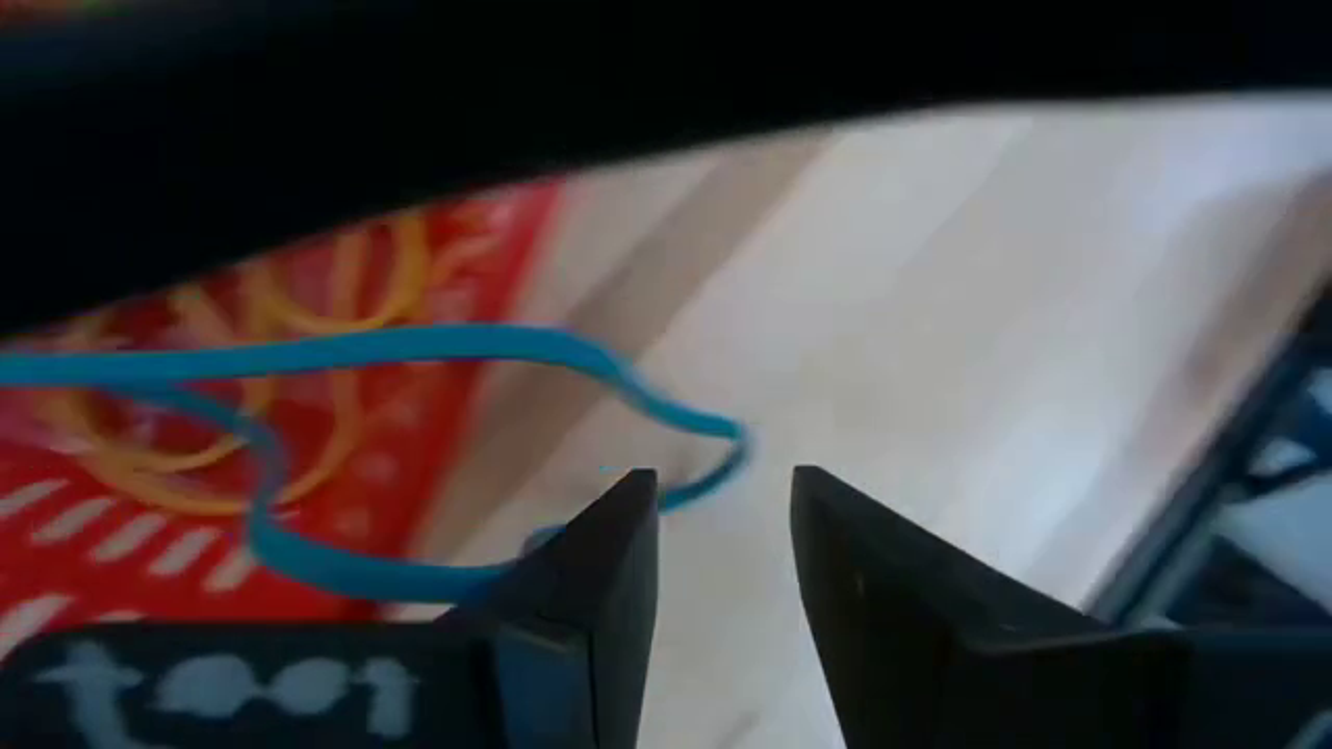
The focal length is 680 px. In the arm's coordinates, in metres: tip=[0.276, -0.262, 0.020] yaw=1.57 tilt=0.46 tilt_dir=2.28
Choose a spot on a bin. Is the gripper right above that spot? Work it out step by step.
Bin: at (127, 562)
Spot straight below the gripper: (671, 469)
Error right in the image: about -0.091 m
Error up in the image: about -0.009 m
Image right, in the arm's axes = (cos(yaw), sin(yaw)) = (cos(1.57), sin(1.57)) = (0.001, 1.000)
Image up, in the arm's axes = (-sin(yaw), cos(yaw)) = (-1.000, 0.001)
Move = error right * image right + error up * image up = -0.091 * (0.001, 1.000) + (-0.009) * (-1.000, 0.001) = (0.009, -0.091) m
New position = tip + move = (0.276, -0.262) + (0.009, -0.091) = (0.285, -0.353) m
Length of the move = sqrt(0.009^2 + (-0.091)^2) = 0.091 m
Lined up (within 0.02 m)? 0.091 >= 0.02, so no
